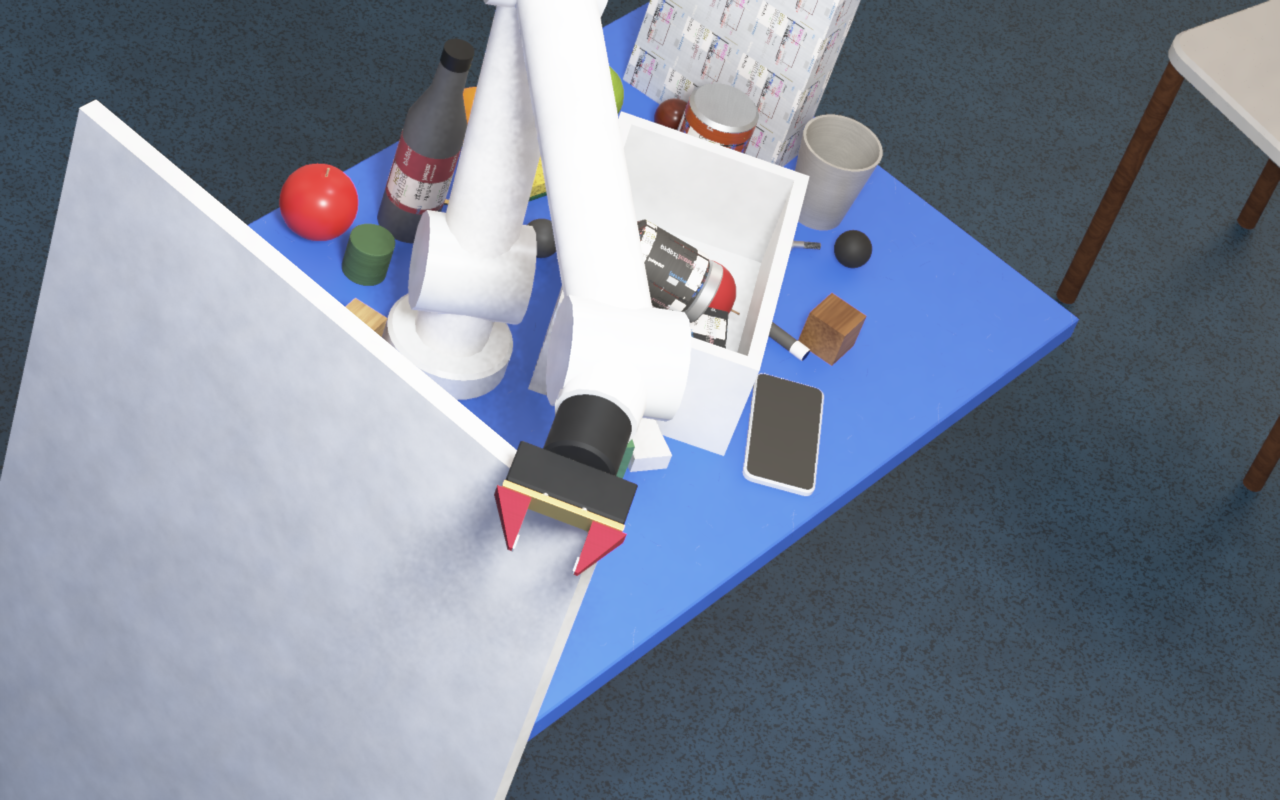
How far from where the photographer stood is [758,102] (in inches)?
148.20

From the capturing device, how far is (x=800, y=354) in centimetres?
361.6

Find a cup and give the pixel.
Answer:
(834,168)

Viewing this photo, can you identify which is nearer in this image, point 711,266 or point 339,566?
point 339,566

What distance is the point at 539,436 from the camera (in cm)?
345.2

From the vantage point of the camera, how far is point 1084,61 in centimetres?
537.3

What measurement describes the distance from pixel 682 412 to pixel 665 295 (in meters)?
0.11

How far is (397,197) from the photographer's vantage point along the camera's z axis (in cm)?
355.6

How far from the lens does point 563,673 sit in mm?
3252

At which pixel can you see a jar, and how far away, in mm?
[677,272], 3460 mm

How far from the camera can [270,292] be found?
311.2 cm

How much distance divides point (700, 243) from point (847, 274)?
0.521 feet

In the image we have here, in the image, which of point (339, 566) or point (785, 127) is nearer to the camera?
point (339, 566)

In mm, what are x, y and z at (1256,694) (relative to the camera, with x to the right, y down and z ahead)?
(774, 370, 4546)

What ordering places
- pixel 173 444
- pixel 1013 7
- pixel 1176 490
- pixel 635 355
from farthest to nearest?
1. pixel 1013 7
2. pixel 1176 490
3. pixel 173 444
4. pixel 635 355

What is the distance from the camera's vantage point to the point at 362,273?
3.52m

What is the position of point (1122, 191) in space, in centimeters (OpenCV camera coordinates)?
(64.4, -27.8, 482.9)

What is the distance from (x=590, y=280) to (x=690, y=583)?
1.358ft

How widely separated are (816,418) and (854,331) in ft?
0.38
